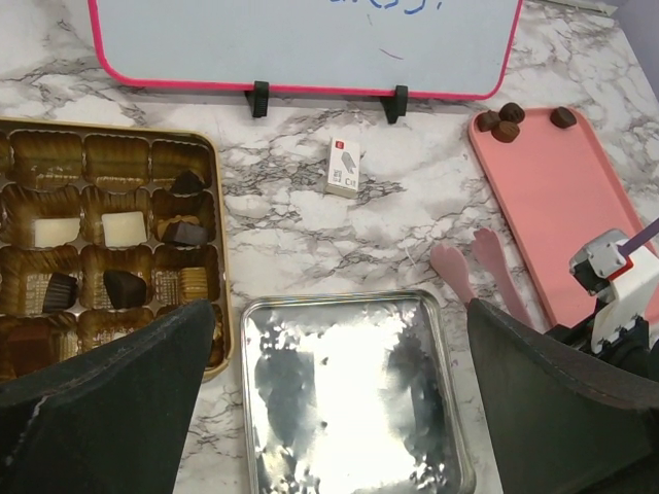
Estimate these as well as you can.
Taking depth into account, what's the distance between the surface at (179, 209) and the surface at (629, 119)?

Around 68.9 cm.

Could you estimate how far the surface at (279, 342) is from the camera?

Around 36.5 cm.

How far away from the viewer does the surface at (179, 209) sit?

Around 34.8 cm.

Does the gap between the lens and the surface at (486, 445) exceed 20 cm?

Yes.

